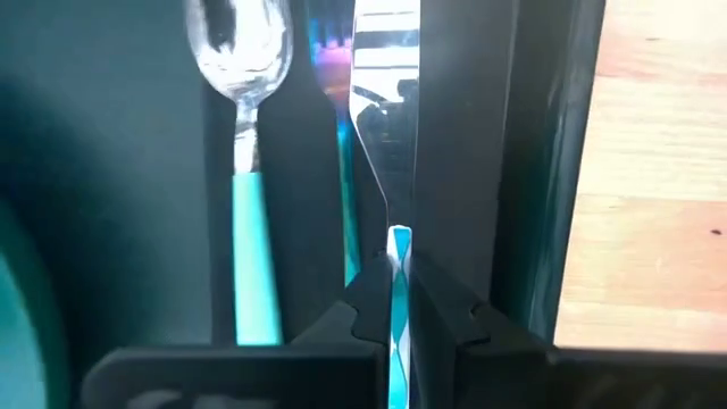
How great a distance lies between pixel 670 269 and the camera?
6.03 inches

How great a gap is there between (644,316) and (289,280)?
15.4 cm

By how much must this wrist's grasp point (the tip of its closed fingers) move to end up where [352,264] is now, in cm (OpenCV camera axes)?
(-1.5, 0.6, 4.5)

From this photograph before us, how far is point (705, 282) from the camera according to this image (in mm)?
153

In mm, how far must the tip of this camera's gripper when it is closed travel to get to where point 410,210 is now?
40

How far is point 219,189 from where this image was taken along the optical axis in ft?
0.510

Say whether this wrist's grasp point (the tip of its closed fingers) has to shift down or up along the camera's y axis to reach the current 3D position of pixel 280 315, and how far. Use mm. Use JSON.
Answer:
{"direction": "down", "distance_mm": 29}

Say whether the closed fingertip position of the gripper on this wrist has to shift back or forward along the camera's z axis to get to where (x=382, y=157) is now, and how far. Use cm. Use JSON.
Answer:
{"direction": "forward", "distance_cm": 2.7}

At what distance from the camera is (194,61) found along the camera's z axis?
0.146 metres

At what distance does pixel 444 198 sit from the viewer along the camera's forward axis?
0.481 ft

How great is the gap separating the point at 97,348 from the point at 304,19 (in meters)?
0.179

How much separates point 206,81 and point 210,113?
1.2cm

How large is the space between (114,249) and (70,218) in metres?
0.023

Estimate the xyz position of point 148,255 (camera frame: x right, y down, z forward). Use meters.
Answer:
(-0.097, 0.023, 0.165)

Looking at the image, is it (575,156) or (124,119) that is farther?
(124,119)

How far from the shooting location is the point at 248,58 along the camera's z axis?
0.455 feet

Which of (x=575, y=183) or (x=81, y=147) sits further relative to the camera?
(x=81, y=147)

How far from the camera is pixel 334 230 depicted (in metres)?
0.153

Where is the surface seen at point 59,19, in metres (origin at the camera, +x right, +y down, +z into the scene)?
(-0.122, -0.074, 0.148)

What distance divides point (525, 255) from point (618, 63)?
3.17 inches

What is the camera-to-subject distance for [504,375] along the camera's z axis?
0.136ft

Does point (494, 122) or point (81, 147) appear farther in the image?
point (81, 147)

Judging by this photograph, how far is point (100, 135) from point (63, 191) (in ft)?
0.106

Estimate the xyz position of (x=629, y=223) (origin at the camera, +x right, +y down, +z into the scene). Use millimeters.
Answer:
(109, 8, 151)

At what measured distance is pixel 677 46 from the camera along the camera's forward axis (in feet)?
0.446
